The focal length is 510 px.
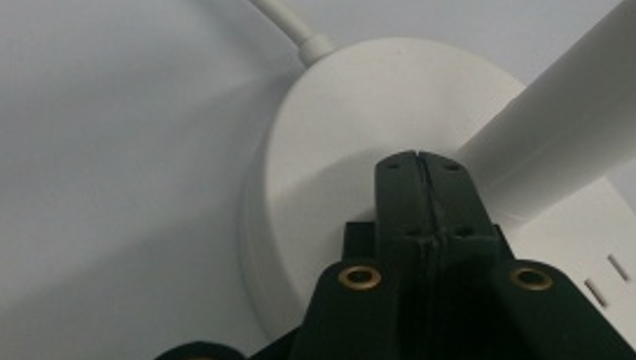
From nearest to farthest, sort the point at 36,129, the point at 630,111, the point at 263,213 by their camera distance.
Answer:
the point at 630,111
the point at 263,213
the point at 36,129

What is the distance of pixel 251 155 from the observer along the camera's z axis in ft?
0.464

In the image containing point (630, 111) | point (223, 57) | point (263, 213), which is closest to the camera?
point (630, 111)

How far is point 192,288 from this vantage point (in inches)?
4.76

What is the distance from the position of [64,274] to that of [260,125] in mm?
61

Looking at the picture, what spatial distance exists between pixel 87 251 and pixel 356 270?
7.3 cm

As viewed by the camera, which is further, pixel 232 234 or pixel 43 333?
pixel 232 234

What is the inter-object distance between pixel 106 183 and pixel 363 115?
6.3cm

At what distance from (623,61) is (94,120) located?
4.61 inches

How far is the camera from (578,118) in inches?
3.16

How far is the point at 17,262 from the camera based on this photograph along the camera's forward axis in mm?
112

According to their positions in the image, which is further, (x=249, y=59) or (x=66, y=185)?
(x=249, y=59)

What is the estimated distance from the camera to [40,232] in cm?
11.6

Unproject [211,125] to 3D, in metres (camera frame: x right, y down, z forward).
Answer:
(-0.028, -0.015, 0.142)

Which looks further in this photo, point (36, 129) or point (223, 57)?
point (223, 57)

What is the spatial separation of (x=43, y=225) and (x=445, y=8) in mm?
162

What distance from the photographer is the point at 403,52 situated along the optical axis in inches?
5.28

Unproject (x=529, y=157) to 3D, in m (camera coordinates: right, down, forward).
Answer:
(0.035, -0.004, 0.082)

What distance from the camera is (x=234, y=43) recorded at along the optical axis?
0.157 meters

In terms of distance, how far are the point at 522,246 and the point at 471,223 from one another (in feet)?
0.137

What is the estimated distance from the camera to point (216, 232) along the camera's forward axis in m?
0.128

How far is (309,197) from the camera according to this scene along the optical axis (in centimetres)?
10.7

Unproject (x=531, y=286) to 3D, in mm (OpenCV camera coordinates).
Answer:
(29, 15, 67)
